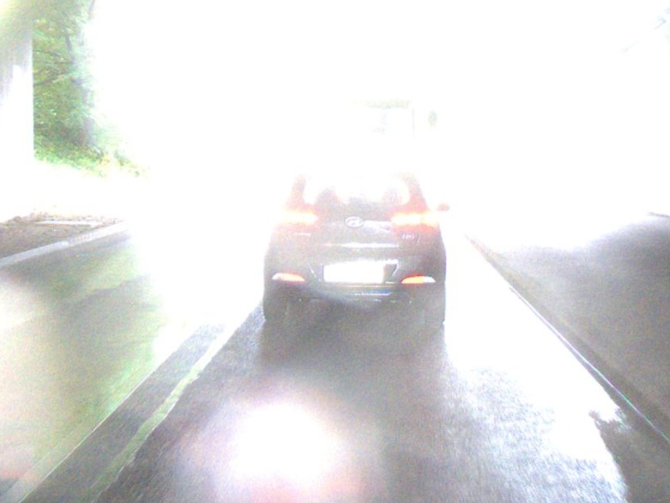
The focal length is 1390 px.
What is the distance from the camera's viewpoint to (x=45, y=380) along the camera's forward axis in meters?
9.81

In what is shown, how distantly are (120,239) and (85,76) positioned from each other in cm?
1221

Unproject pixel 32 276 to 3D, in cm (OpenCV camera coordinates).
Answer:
(-375, 30, 1741)

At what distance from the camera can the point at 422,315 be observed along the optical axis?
12164 millimetres

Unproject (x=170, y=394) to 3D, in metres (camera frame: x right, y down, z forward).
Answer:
(-1.07, 0.88, 9.16)

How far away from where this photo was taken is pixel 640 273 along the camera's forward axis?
16.6 m

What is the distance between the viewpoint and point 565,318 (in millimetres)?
12544

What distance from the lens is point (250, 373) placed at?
9981 millimetres

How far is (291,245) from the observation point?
12.2 m

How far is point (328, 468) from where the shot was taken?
40.0ft

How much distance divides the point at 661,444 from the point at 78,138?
3431 centimetres

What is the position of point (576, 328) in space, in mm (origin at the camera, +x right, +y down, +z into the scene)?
(2066, 626, 11855)

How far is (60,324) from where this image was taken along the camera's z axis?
1282 cm

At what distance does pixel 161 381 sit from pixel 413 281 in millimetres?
3289

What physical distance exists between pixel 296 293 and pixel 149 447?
487 centimetres

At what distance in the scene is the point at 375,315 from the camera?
12.3 m

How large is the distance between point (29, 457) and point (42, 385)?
2.16m

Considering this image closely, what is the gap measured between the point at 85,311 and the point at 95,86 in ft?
74.9
